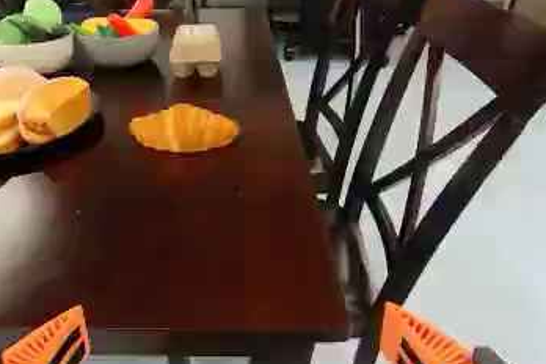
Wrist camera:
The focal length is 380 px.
Tell me how wide the croissant is. Give it in cm. -> About 6.4 cm
Which lies at a shorter distance from the camera: the croissant or the egg carton? -> The croissant
Tell me the distance between the camera and the dark plate. Give it in cm. -> About 50.7 cm
Quick question, how long is the croissant? Give it in cm. -> About 14.8 cm
What's the spatial distance between the egg carton and the dark plate? Give it in cm. -> About 32.4 cm
